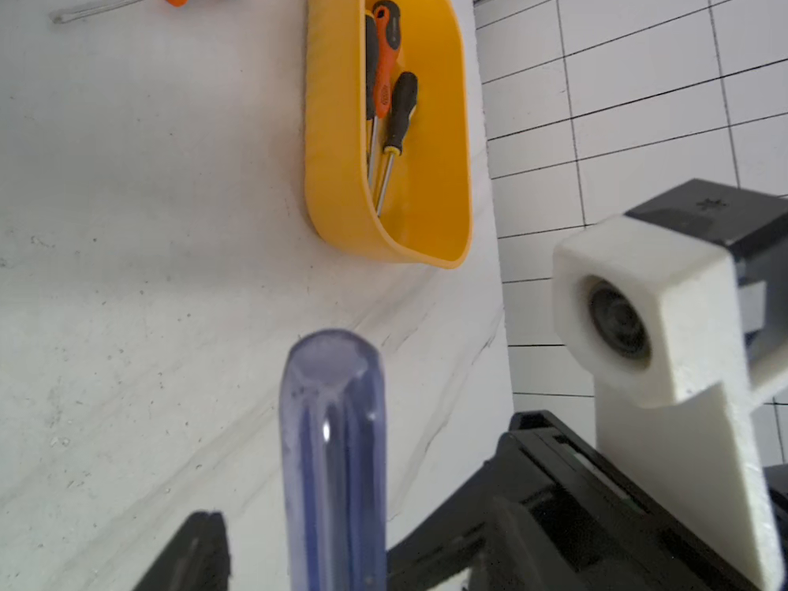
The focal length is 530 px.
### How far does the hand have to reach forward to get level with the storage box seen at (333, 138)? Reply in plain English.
Only counting the approach direction, the storage box seen at (333, 138) is forward of the fingertip plane by 0.286 m.

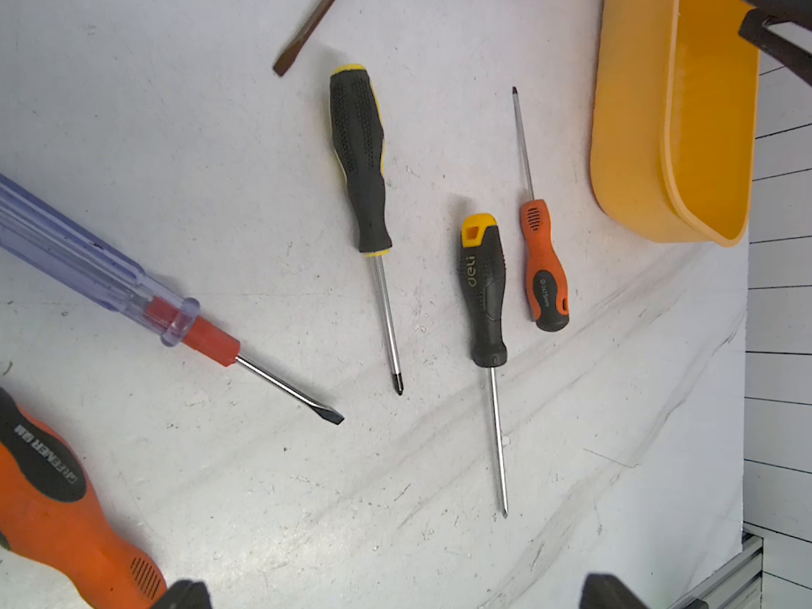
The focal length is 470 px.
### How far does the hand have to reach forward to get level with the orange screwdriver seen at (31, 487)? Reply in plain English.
Only counting the approach direction, the orange screwdriver seen at (31, 487) is forward of the fingertip plane by 0.046 m.

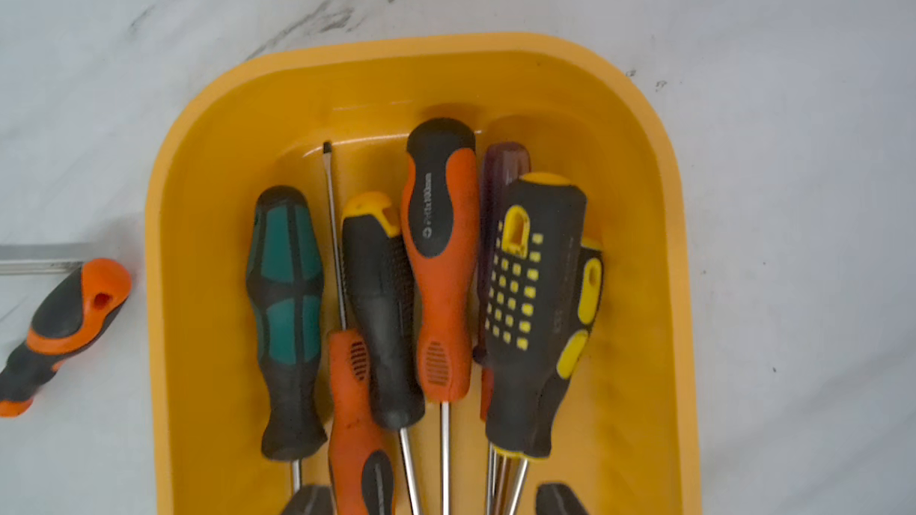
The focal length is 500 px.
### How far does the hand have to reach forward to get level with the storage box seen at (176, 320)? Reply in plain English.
Only counting the approach direction, the storage box seen at (176, 320) is forward of the fingertip plane by 0.072 m.

